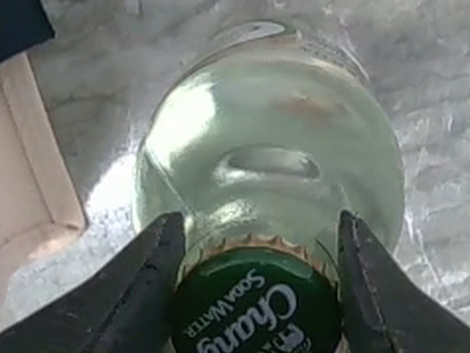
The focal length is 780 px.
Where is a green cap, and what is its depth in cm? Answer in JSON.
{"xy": [257, 352], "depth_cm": 8.4}
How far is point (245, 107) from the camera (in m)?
0.168
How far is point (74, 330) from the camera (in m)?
0.090
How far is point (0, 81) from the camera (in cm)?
28.1
